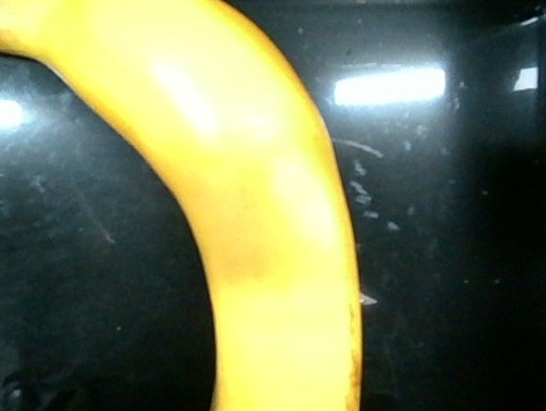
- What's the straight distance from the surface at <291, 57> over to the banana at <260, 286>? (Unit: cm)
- 6.6 cm
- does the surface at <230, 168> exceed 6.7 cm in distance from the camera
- yes
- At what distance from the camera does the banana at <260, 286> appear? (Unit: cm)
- 11.5 cm
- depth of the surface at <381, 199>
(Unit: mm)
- 156 mm
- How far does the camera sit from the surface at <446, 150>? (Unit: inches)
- 6.1 in
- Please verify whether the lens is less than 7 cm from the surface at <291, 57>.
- no
